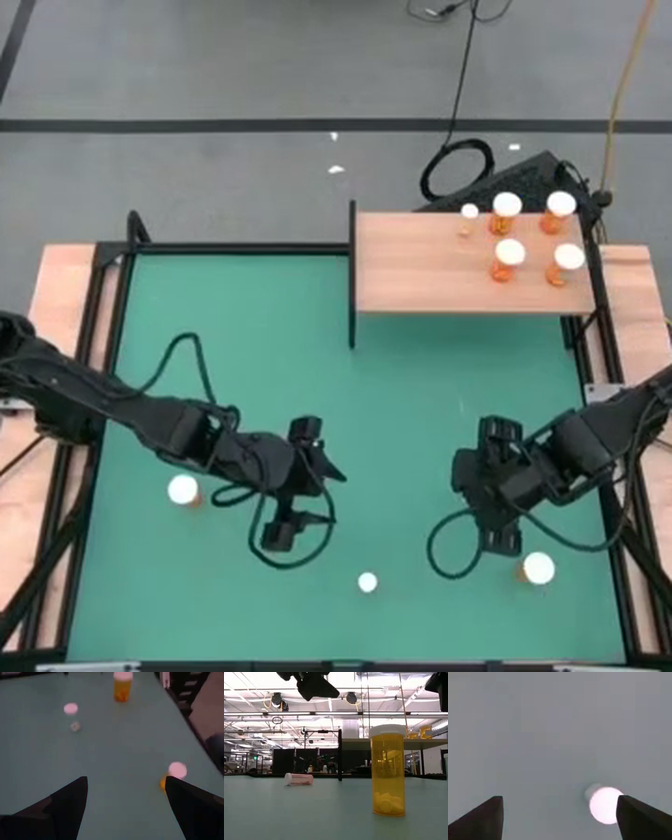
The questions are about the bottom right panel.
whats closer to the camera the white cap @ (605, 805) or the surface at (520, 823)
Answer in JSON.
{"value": "white cap @ (605, 805)"}
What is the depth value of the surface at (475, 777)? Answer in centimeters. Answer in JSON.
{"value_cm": 23.9}
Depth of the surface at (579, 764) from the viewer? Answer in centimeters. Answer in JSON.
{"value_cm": 24.1}
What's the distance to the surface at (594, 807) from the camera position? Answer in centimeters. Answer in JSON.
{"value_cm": 17.9}
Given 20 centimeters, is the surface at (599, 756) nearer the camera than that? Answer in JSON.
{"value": false}
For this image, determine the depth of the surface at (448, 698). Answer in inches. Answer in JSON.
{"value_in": 9.4}
